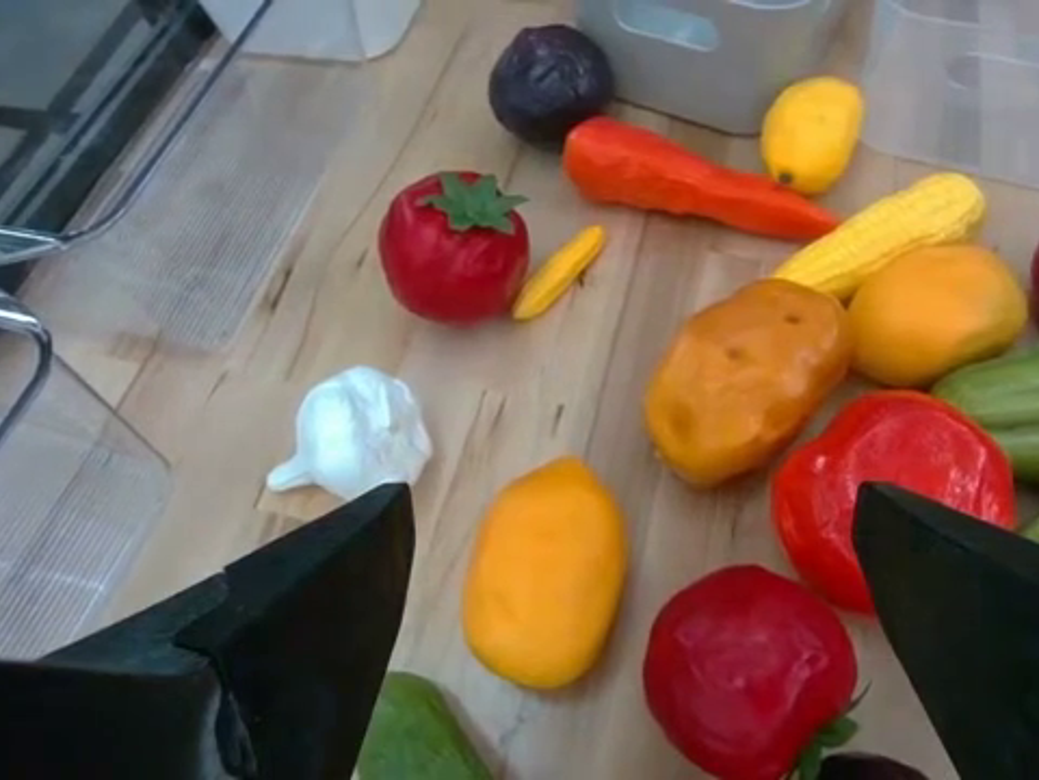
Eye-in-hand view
width (the red fruit at <455, 235>) ... 2.5 inches.
true width of the white garlic ... 2.1 inches.
range to the red tomato at <747, 653> ... 8.2 inches.
the white garlic distance from lens ... 10.5 inches.
camera range to the red pepper at <897, 440> ... 9.2 inches.
